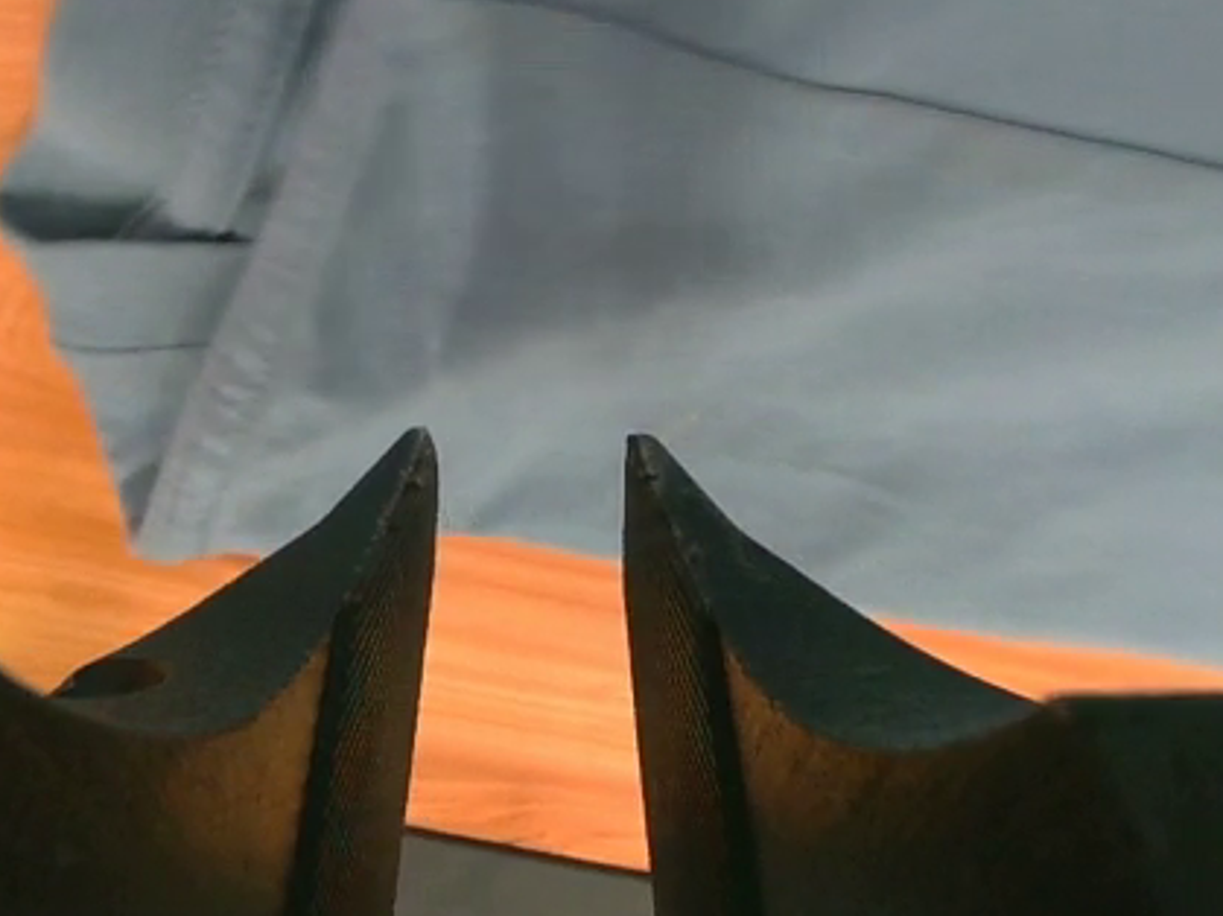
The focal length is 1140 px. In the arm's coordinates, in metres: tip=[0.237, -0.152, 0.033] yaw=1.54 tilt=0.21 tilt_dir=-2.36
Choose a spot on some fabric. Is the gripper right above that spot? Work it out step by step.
Fabric: at (871, 68)
Spot straight below the gripper: (552, 353)
Offset right in the image: about 0.037 m
Offset up in the image: about 0.047 m
Image right, in the arm's axes = (cos(yaw), sin(yaw)) = (cos(1.54), sin(1.54)) = (0.031, 1.000)
Image up, in the arm's axes = (-sin(yaw), cos(yaw)) = (-1.000, 0.031)
Move = offset right * image right + offset up * image up = 0.037 * (0.031, 1.000) + 0.047 * (-1.000, 0.031) = (-0.046, 0.038) m
Target = tip + move = (0.237, -0.152) + (-0.046, 0.038) = (0.191, -0.114) m
Length of the move = sqrt((-0.046)^2 + 0.038^2) = 0.060 m
Lined up (within 0.02 m)? 0.060 >= 0.02, so no
